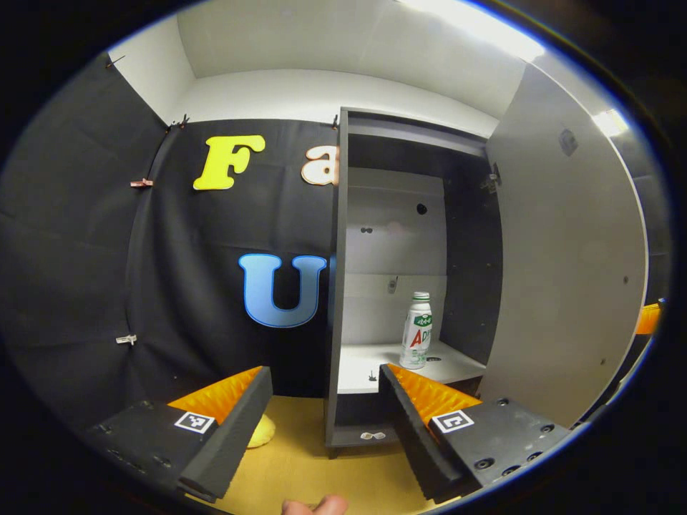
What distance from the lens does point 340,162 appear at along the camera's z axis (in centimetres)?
37.6

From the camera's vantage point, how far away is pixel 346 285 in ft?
2.14

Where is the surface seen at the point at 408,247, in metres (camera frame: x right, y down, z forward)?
(0.201, -0.034, 0.688)

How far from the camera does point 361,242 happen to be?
2.199ft

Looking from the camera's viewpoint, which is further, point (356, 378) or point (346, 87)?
point (346, 87)

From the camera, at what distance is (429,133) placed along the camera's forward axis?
17.60 inches

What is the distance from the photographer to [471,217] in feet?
1.83

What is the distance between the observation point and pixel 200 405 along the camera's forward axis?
0.244ft

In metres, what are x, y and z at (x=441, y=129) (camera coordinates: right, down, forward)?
(0.250, -0.357, 0.447)

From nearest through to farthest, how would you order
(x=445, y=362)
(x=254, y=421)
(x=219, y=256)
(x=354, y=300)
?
(x=254, y=421), (x=445, y=362), (x=354, y=300), (x=219, y=256)

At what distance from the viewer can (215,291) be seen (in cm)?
74.3

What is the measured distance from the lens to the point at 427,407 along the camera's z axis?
0.274 ft

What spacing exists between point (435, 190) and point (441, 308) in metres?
0.45

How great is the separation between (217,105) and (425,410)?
1.43 meters

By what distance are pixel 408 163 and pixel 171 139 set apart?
1.05 m

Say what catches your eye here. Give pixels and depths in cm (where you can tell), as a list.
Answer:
- white bottle [418,330]: 46.5 cm
- open door [569,272]
- open cabinet [336,286]: 35.7 cm
